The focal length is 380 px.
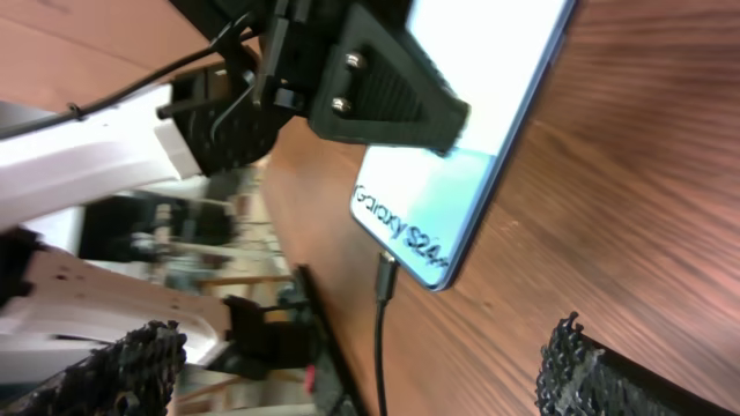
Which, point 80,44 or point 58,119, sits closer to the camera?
point 58,119

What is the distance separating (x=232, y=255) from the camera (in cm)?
276.9

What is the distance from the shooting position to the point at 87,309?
331mm

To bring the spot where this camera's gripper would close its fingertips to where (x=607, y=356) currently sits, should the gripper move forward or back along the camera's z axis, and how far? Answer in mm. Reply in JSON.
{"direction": "back", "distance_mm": 21}

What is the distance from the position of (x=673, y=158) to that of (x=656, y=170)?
0.037 ft

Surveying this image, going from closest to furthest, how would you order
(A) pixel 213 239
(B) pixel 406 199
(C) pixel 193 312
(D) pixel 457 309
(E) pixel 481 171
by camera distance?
(E) pixel 481 171 < (B) pixel 406 199 < (D) pixel 457 309 < (C) pixel 193 312 < (A) pixel 213 239

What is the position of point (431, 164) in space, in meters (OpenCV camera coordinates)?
(0.026, -0.016, 0.148)

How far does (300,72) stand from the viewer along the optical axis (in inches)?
7.25

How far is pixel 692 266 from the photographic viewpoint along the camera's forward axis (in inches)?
8.72

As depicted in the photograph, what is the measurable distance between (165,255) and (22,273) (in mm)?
2312

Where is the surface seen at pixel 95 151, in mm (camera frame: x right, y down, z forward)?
(-185, -37, 253)

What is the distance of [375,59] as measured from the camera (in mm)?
163

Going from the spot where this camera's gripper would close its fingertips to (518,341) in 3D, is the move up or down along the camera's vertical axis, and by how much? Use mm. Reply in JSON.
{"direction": "down", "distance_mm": 75}

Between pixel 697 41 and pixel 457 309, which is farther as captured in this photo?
pixel 457 309

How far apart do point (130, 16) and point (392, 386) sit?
2.442ft

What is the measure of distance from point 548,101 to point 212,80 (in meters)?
0.273

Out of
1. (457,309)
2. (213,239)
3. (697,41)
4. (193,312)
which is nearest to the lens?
(697,41)

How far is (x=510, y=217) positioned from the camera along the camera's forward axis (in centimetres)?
33.1

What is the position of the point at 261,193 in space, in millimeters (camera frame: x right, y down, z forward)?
(-261, -31, 930)

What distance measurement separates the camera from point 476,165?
0.427 feet

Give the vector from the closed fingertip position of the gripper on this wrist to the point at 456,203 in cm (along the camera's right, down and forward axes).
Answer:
(3.3, -3.6, 4.2)

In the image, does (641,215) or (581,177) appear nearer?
(641,215)

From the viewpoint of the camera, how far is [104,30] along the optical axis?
25.89 inches

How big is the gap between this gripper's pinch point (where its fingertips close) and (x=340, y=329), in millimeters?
450

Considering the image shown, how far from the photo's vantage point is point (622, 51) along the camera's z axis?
276mm

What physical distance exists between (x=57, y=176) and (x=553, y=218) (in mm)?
364

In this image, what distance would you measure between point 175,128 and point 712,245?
13.60 inches
